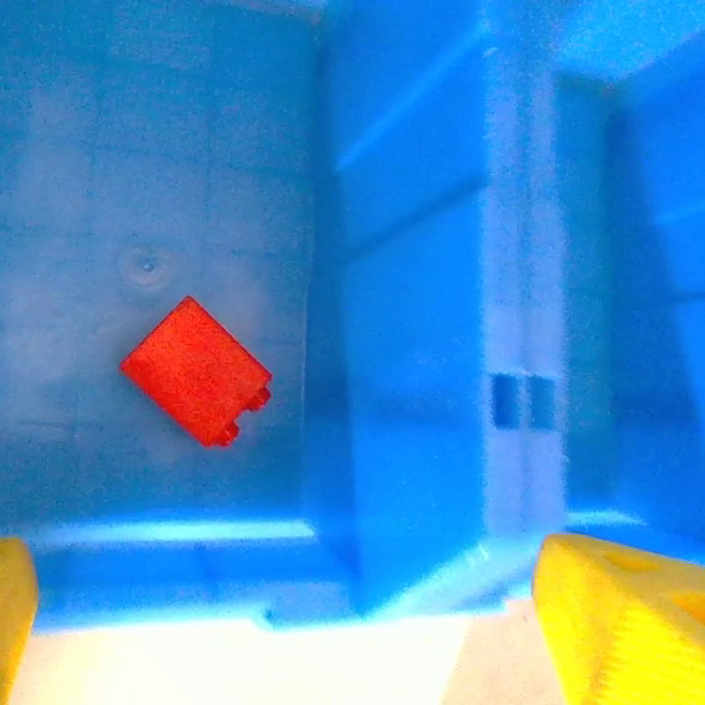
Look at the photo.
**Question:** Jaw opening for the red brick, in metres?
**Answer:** I'd put it at 0.039 m.

